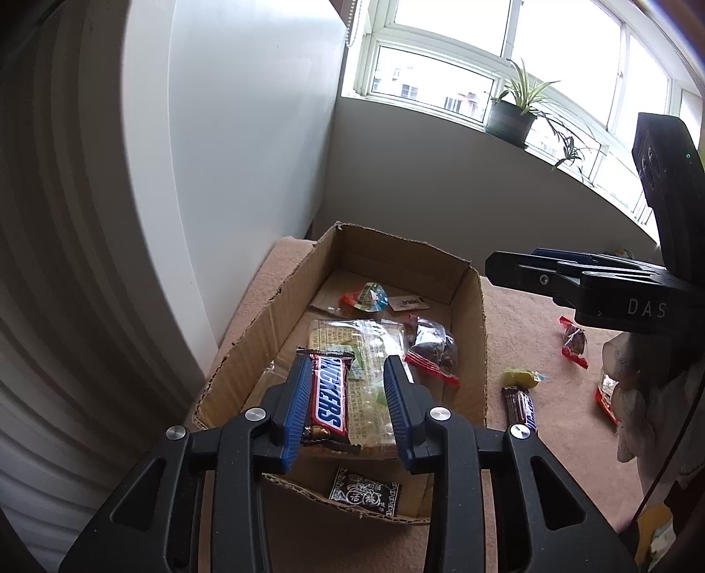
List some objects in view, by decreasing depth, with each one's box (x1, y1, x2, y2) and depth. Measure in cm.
1. potted green plant: [486, 60, 556, 148], 54.8 cm
2. cardboard box: [191, 223, 486, 523], 32.3 cm
3. red clear snack packet: [559, 316, 588, 369], 27.2 cm
4. clear plastic snack package: [340, 282, 389, 313], 26.5 cm
5. clear plastic snack package: [404, 315, 460, 386], 21.0 cm
6. clear plastic snack package: [308, 320, 406, 454], 20.5 cm
7. black candy packet: [329, 467, 401, 517], 14.4 cm
8. snickers bar: [297, 349, 359, 452], 13.1 cm

